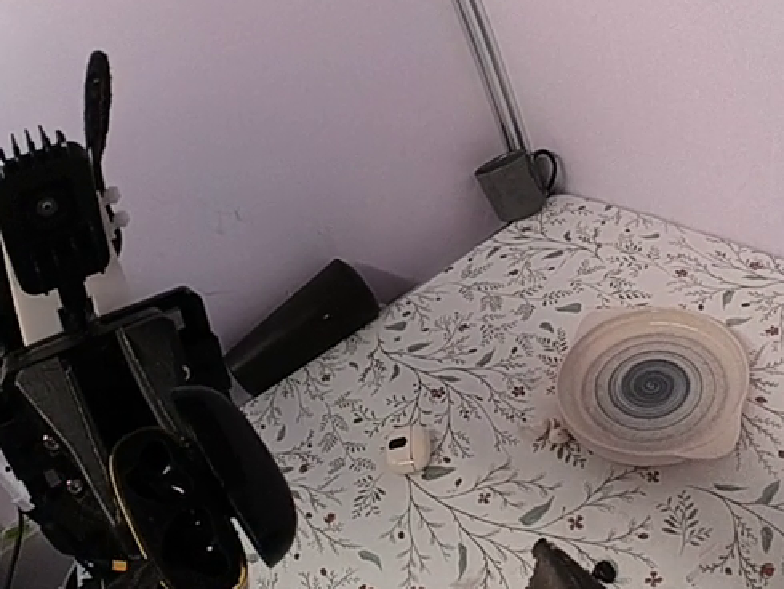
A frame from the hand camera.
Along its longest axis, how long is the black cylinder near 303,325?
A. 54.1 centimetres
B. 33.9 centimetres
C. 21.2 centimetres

C

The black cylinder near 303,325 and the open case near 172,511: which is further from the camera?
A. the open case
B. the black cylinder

B

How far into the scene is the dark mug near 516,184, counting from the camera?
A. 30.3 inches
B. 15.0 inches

A

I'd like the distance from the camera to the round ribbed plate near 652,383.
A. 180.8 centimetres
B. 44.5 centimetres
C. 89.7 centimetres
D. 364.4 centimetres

B

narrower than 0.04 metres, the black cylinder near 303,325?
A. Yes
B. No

B

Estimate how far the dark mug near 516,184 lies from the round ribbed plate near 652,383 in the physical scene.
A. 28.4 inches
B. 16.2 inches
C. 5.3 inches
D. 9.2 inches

B

